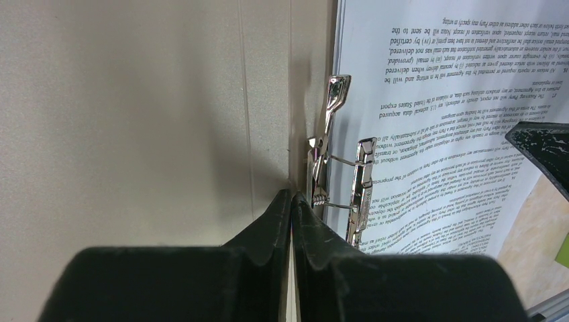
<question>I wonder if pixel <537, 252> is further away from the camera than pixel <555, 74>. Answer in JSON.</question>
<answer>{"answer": true}</answer>
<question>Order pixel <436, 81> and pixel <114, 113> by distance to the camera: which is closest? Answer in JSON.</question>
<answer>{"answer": "pixel <114, 113>"}</answer>
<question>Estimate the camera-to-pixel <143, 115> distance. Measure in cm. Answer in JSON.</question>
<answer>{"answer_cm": 10.7}</answer>
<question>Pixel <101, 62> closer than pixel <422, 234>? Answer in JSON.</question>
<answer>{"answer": true}</answer>
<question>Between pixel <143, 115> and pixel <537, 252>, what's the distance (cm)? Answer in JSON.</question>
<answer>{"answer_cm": 45.3}</answer>
